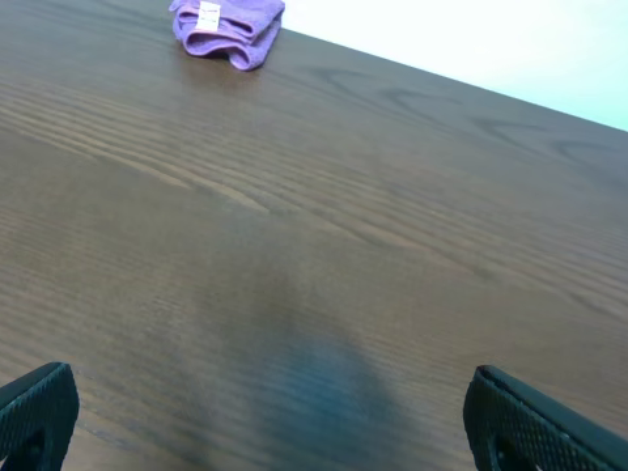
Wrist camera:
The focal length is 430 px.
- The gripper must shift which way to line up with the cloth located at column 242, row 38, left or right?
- left
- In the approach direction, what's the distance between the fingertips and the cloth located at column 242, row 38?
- 41.3 centimeters
